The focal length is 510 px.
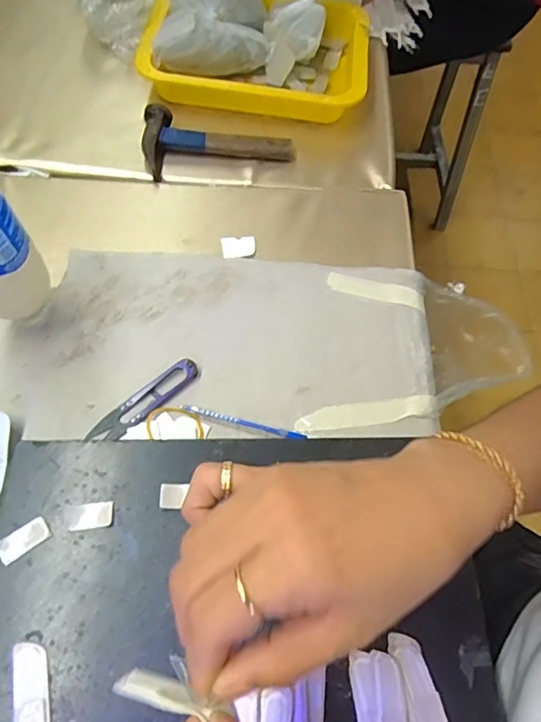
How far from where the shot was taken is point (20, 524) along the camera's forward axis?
32.8 cm

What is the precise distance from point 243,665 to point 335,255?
0.375 metres

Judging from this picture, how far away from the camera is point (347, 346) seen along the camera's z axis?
1.478 ft

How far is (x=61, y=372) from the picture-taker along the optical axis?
1.400 feet

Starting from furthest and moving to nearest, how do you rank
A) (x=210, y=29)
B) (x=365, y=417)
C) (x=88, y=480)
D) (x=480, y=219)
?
1. (x=480, y=219)
2. (x=210, y=29)
3. (x=365, y=417)
4. (x=88, y=480)

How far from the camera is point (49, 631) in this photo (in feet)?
0.988

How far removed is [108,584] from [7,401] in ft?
0.589

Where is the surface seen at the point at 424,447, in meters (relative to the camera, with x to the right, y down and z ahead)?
(0.072, 0.040, 0.239)

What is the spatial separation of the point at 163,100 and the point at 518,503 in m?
0.560

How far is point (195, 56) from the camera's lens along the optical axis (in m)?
0.554

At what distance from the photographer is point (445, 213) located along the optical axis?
1.499 m

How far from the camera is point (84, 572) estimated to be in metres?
0.316

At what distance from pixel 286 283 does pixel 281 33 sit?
0.319 m

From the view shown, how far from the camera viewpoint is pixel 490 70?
1.109 metres

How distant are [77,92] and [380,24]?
39.6 centimetres

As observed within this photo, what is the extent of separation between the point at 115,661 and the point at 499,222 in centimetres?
153.2

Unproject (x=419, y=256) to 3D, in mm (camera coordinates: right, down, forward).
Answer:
(404, -284, 1398)

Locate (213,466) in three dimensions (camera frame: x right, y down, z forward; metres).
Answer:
(-0.026, 0.048, 0.235)

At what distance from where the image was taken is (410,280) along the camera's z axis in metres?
0.479

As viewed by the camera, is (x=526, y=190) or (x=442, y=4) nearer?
(x=442, y=4)

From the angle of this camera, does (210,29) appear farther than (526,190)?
No

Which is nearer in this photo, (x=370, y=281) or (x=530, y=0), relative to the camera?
(x=370, y=281)

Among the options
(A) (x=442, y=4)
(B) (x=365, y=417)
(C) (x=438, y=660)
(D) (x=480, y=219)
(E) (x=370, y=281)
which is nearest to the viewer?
(C) (x=438, y=660)
